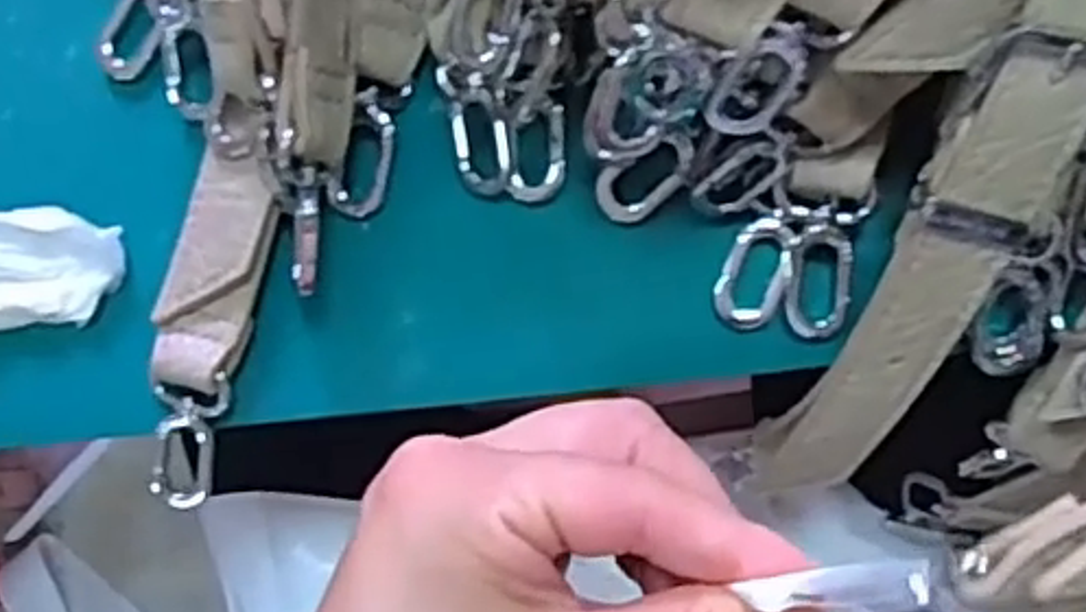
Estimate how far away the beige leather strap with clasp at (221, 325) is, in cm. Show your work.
Endpoints: (250, 146), (157, 495)
Physical span ≈ 9.9 cm
Span in the image = √((250 − 157)² + (495 − 146)²) = 361 px
Focal length ≈ 1240 px
Distance = focal length × physical span / span in the image = 1240 × 9.9 / 361 = 34.0 cm
